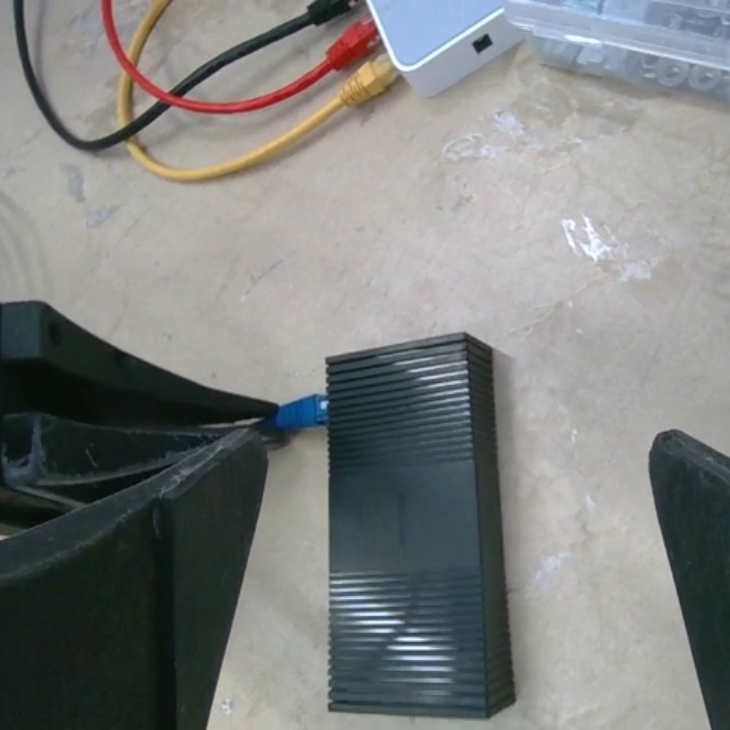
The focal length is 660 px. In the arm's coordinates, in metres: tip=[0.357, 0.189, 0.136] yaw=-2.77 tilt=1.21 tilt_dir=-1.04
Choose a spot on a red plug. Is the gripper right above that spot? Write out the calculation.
Red plug: pixel (350, 49)
Spot straight below the gripper: (579, 544)
Error right in the image ≈ -0.092 m
Error up in the image ≈ 0.245 m
Image right, in the arm's axes = (cos(yaw), sin(yaw)) = (cos(-2.77), sin(-2.77)) = (-0.932, -0.363)
Image up, in the arm's axes = (-sin(yaw), cos(yaw)) = (0.363, -0.932)
Move = error right * image right + error up * image up = -0.092 * (-0.932, -0.363) + 0.245 * (0.363, -0.932) = (0.175, -0.195) m
New position = tip + move = (0.357, 0.189) + (0.175, -0.195) = (0.532, -0.006) m
Distance to move = sqrt(0.175^2 + (-0.195)^2) = 0.262 m
Lined up (within 0.02 m)? 0.262 >= 0.02, so no
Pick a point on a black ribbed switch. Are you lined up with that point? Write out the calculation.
Black ribbed switch: pixel (417, 561)
Spot straight below the gripper: (579, 544)
Error right in the image ≈ -0.055 m
Error up in the image ≈ -0.006 m
Image right, in the arm's axes = (cos(yaw), sin(yaw)) = (cos(-2.77), sin(-2.77)) = (-0.932, -0.363)
Image up, in the arm's axes = (-sin(yaw), cos(yaw)) = (0.363, -0.932)
Move = error right * image right + error up * image up = -0.055 * (-0.932, -0.363) + (-0.006) * (0.363, -0.932) = (0.049, 0.026) m
New position = tip + move = (0.357, 0.189) + (0.049, 0.026) = (0.406, 0.215) m
Distance to move = sqrt(0.049^2 + 0.026^2) = 0.055 m
Lined up (within 0.02 m)? 0.055 >= 0.02, so no
